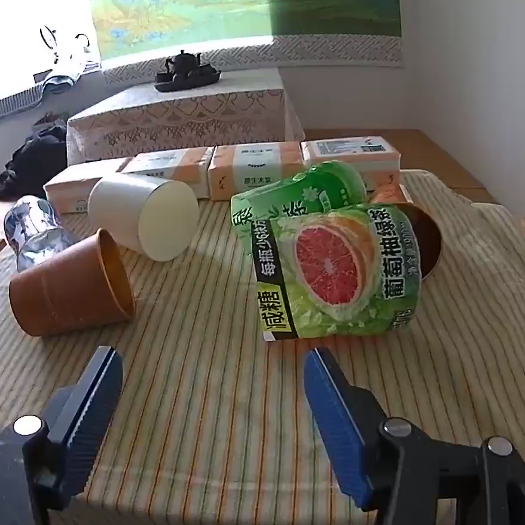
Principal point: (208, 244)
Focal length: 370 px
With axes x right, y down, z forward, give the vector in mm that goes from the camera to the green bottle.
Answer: (103, -62, 312)
